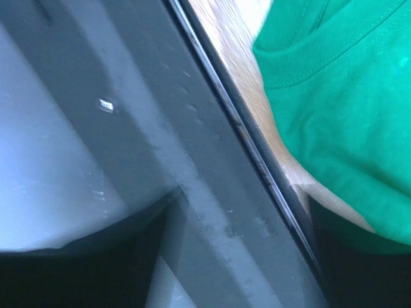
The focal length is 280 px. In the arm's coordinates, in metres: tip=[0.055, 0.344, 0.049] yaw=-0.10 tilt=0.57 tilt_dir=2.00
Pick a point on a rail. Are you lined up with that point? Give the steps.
Rail: pixel (248, 141)
Spot straight below the gripper: (259, 162)
Error right in the image: about -0.007 m
Error up in the image: about 0.014 m
Image right, in the arm's axes = (cos(yaw), sin(yaw)) = (cos(-0.10), sin(-0.10)) = (0.995, -0.100)
Image up, in the arm's axes = (-sin(yaw), cos(yaw)) = (0.100, 0.995)
Move = error right * image right + error up * image up = -0.007 * (0.995, -0.100) + 0.014 * (0.100, 0.995) = (-0.006, 0.015) m
New position = tip + move = (0.055, 0.344) + (-0.006, 0.015) = (0.049, 0.359) m
Distance to move = sqrt((-0.006)^2 + 0.015^2) = 0.016 m
Lined up (within 0.02 m)? 0.016 < 0.02, so yes
